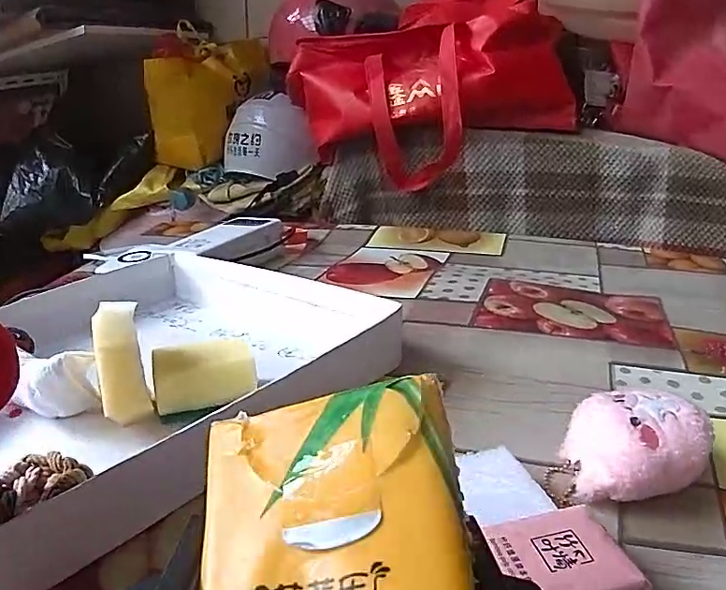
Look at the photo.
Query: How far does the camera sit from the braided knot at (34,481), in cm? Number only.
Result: 21.7
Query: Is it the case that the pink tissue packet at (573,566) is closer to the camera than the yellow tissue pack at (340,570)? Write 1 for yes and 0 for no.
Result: 0
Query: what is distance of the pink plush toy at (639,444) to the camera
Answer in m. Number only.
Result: 0.224
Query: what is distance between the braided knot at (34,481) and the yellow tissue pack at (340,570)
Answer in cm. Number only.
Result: 19.9
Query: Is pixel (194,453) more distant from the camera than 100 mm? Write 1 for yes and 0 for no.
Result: 1
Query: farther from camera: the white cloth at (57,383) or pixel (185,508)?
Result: white cloth at (57,383)
